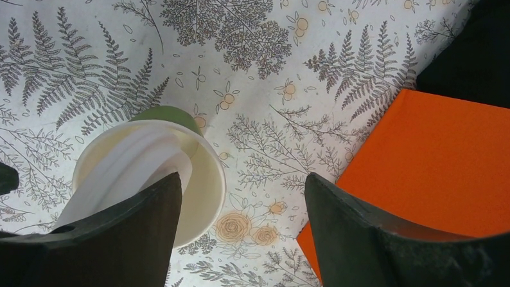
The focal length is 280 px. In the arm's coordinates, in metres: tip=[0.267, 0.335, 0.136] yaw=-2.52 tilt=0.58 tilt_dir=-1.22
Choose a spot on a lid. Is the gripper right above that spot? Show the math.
Lid: at (120, 170)
Spot straight below the gripper: (221, 122)
Offset right in the image ≈ -0.061 m
Offset up in the image ≈ 0.009 m, ignoring height (the point only appears below the landing spot because of the viewpoint)
Image right, in the arm's axes = (cos(yaw), sin(yaw)) = (cos(-2.52), sin(-2.52)) = (-0.813, -0.582)
Image up, in the arm's axes = (-sin(yaw), cos(yaw)) = (0.582, -0.813)
Move = offset right * image right + offset up * image up = -0.061 * (-0.813, -0.582) + 0.009 * (0.582, -0.813) = (0.055, 0.028) m
Target = tip + move = (0.267, 0.335) + (0.055, 0.028) = (0.322, 0.363) m
Distance to move = sqrt(0.055^2 + 0.028^2) = 0.062 m
Lined up (within 0.02 m)? 0.062 >= 0.02, so no
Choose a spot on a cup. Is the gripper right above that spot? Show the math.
Cup: at (207, 180)
Spot straight below the gripper: (221, 122)
Offset right in the image ≈ -0.019 m
Offset up in the image ≈ -0.014 m
Image right, in the arm's axes = (cos(yaw), sin(yaw)) = (cos(-2.52), sin(-2.52)) = (-0.813, -0.582)
Image up, in the arm's axes = (-sin(yaw), cos(yaw)) = (0.582, -0.813)
Move = offset right * image right + offset up * image up = -0.019 * (-0.813, -0.582) + (-0.014) * (0.582, -0.813) = (0.007, 0.022) m
Target = tip + move = (0.267, 0.335) + (0.007, 0.022) = (0.274, 0.357) m
Distance to move = sqrt(0.007^2 + 0.022^2) = 0.023 m
Lined up (within 0.02 m)? 0.023 >= 0.02, so no
